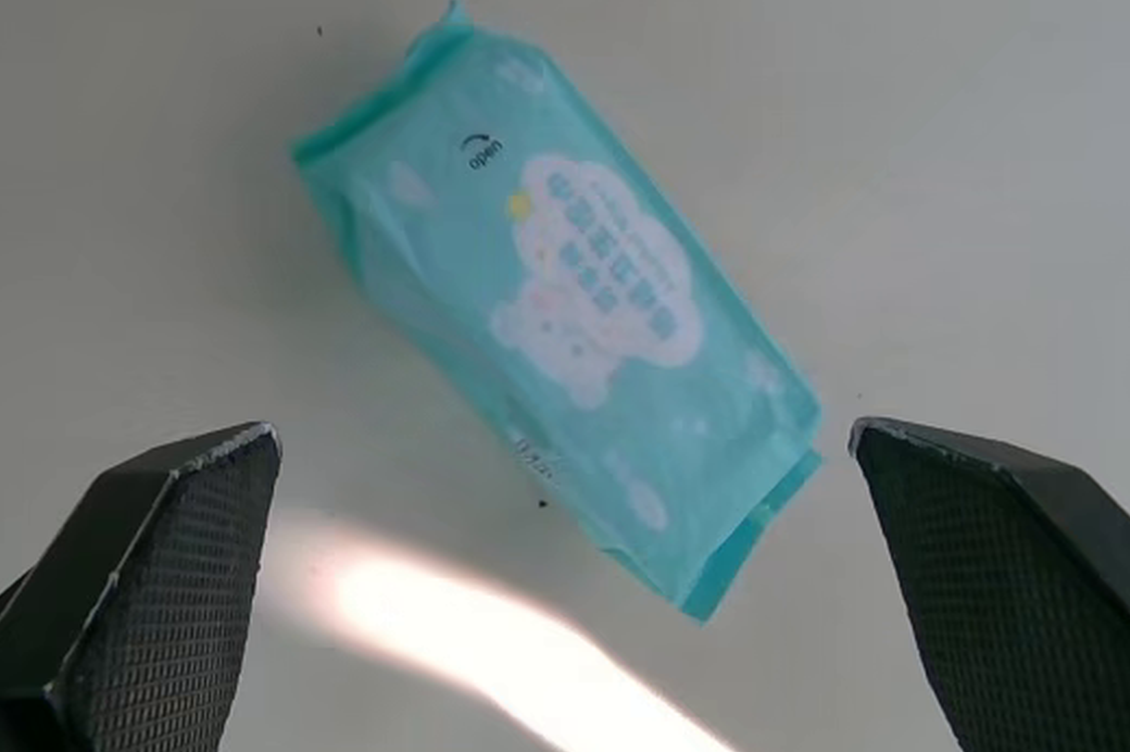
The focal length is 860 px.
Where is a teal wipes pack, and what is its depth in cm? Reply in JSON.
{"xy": [490, 214], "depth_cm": 14.3}
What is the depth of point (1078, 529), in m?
0.068
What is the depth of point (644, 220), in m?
0.155
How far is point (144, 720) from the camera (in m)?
0.067
